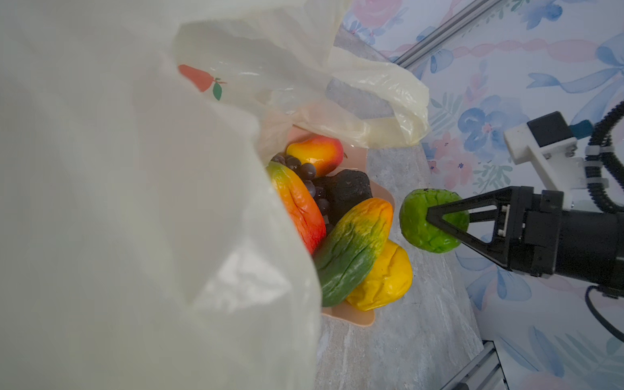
Query: From the camera's point of view, which is nearer: the lime at pixel (421, 233) or the spot at pixel (466, 381)?
Result: the lime at pixel (421, 233)
Query: Distance, the lime at pixel (421, 233) to the spot at pixel (516, 354)?
Result: 0.556 metres
Query: I need to know which is nearer the camera, the spot at pixel (341, 388) or the spot at pixel (506, 128).
Result: the spot at pixel (341, 388)
Query: Depth estimate for the spot at pixel (408, 371), please.
Result: 0.442 metres
Query: Give me the depth of the spot at pixel (517, 340).
Result: 0.666 metres
Query: Depth estimate for the spot at pixel (516, 354), please.
Result: 0.665 metres
